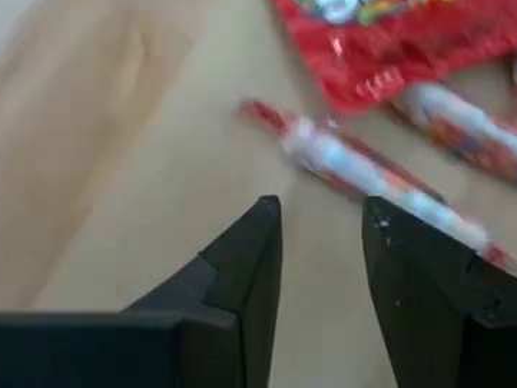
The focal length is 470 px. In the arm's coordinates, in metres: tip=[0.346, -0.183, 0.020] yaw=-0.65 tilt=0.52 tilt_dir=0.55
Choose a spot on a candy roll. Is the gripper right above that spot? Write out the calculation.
Candy roll: at (335, 156)
Going straight down, the gripper lands at: (300, 212)
Gap right in the image ≈ 0.009 m
Gap up in the image ≈ 0.015 m
Image right, in the arm's axes = (cos(yaw), sin(yaw)) = (cos(-0.65), sin(-0.65)) = (0.796, -0.605)
Image up, in the arm's axes = (-sin(yaw), cos(yaw)) = (0.605, 0.796)
Move = gap right × image right + gap up × image up = 0.009 × (0.796, -0.605) + 0.015 × (0.605, 0.796) = (0.016, 0.006) m
Target = tip + move = (0.346, -0.183) + (0.016, 0.006) = (0.362, -0.177) m
Length of the move = √(0.016² + 0.006²) = 0.017 m
Lined up (within 0.02 m)? 0.017 < 0.02, so yes
